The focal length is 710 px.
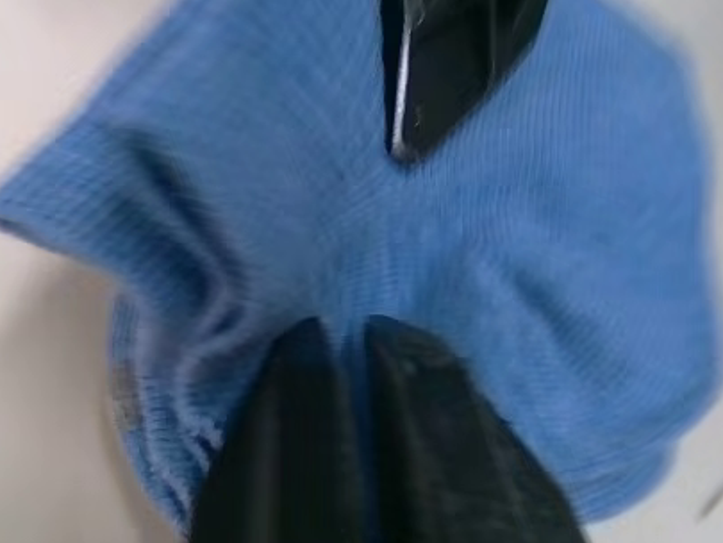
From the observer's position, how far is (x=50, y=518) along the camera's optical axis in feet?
0.34

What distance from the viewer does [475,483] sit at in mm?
66

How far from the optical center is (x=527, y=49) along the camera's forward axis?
0.12m

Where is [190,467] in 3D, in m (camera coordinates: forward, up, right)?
(0.091, -0.026, -0.022)

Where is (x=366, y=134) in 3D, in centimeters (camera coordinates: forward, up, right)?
(10.5, 2.0, 0.1)

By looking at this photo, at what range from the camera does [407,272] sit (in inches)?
4.21

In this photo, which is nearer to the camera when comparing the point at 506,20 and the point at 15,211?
the point at 15,211

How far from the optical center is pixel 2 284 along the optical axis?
4.92 inches

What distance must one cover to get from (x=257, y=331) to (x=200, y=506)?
2.2 centimetres

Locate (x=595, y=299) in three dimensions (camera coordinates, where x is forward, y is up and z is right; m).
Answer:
(0.114, -0.004, 0.036)

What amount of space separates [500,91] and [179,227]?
67 millimetres

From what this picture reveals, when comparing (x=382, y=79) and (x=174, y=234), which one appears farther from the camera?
(x=382, y=79)

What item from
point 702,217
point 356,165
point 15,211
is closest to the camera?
point 15,211

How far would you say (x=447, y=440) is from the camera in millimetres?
70

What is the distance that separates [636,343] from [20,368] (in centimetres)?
10.1

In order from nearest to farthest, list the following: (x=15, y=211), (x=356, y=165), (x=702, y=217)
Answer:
(x=15, y=211)
(x=356, y=165)
(x=702, y=217)

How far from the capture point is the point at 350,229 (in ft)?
0.34

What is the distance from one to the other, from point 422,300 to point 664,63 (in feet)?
0.27

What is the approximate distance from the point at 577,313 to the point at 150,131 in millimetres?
71

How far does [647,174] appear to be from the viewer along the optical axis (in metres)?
0.13

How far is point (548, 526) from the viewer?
0.212 ft

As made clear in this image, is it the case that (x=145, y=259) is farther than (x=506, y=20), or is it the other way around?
(x=506, y=20)
